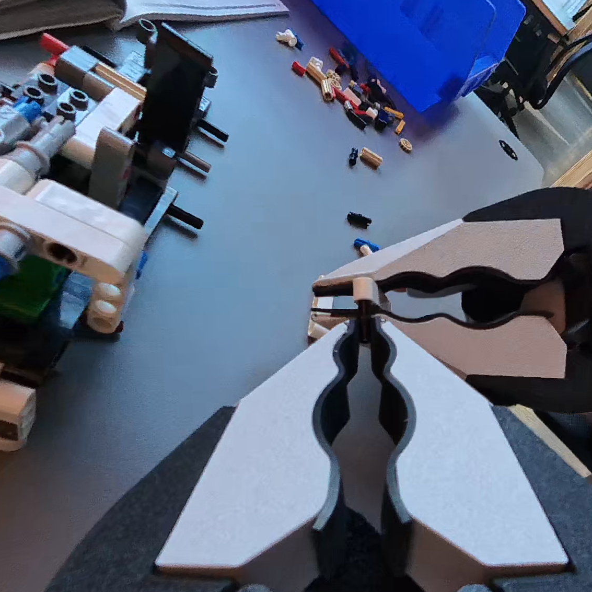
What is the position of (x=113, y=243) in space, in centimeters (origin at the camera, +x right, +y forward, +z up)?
(-3.9, 10.8, 1.0)

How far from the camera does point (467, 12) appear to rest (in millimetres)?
383

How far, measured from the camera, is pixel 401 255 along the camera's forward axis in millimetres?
162

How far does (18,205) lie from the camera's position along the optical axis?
0.341 feet

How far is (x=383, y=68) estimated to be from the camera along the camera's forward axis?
0.451 metres

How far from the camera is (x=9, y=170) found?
0.109 meters

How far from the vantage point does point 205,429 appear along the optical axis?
9.1cm

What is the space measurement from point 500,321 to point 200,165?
16.4cm

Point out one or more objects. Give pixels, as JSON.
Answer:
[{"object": "small black pin", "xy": [363, 321]}]

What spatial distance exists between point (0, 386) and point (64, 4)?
20.7 cm

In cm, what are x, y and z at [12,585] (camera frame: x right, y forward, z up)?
(-7.0, 11.0, -7.5)

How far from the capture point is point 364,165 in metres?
0.332

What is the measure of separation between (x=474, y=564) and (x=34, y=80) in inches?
6.80

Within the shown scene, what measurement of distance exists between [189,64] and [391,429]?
136 mm

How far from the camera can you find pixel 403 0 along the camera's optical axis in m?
0.411
